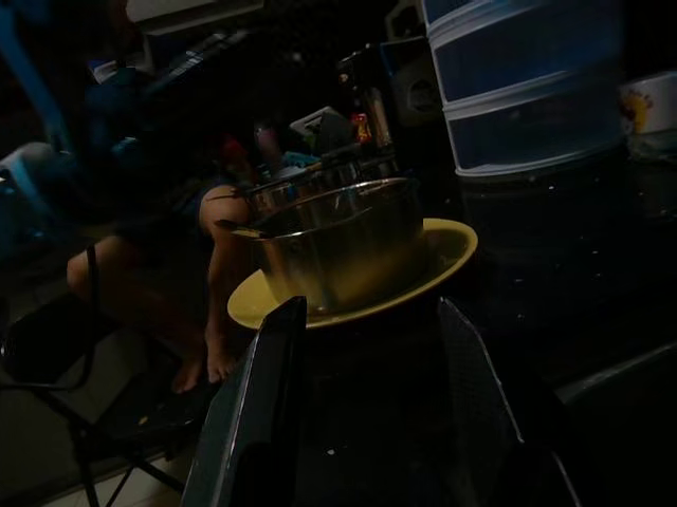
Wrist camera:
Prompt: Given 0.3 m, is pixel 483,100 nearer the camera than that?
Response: Nope

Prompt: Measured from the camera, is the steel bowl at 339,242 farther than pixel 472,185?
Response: Nope

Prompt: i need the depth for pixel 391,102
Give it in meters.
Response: 0.863 m

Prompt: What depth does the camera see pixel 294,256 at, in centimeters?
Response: 29.5 cm

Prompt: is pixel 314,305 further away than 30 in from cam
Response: Nope

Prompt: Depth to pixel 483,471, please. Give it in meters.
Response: 0.074 m

